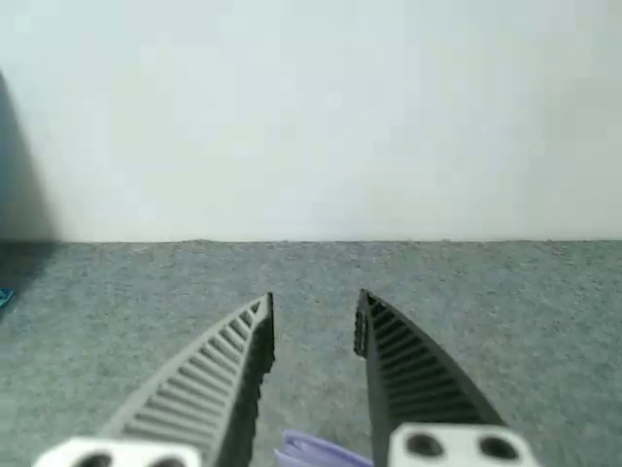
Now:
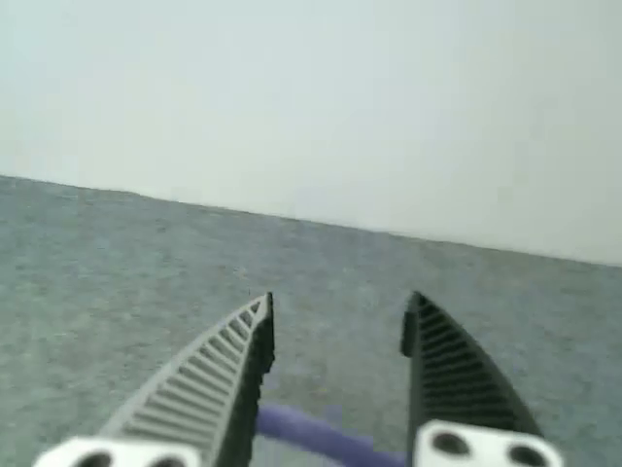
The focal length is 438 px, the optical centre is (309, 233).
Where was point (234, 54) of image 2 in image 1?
[275, 106]
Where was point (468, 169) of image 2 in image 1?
[517, 168]
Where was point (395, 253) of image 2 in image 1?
[455, 260]
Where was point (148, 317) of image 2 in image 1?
hidden
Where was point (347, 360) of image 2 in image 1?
hidden
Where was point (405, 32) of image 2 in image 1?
[429, 54]
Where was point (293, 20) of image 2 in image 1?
[322, 66]
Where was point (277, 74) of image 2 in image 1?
[315, 115]
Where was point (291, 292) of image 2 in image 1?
[356, 311]
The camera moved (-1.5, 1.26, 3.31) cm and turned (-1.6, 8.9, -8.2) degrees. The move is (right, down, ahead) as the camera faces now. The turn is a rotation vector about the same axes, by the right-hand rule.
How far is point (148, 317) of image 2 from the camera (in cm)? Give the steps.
Same point in image 1: hidden, so can't triangulate
Estimated depth: about 37.5 cm
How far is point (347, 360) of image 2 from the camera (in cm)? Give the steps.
Same point in image 1: hidden, so can't triangulate
Estimated depth: about 39.5 cm
